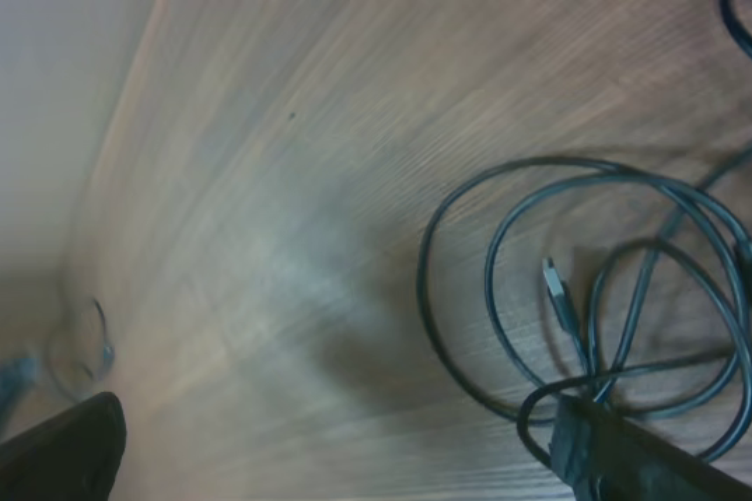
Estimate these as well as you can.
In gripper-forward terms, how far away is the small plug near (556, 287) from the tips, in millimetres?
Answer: approx. 86 mm
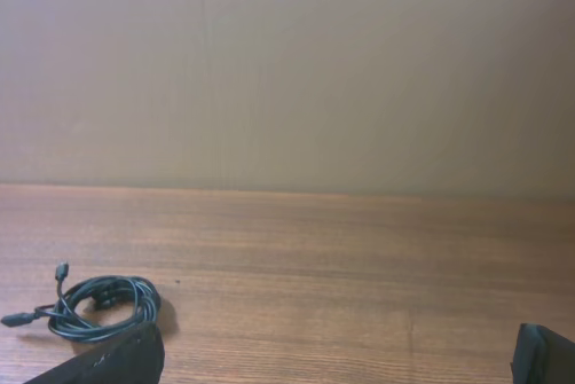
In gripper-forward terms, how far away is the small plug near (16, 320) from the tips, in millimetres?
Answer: approx. 189 mm
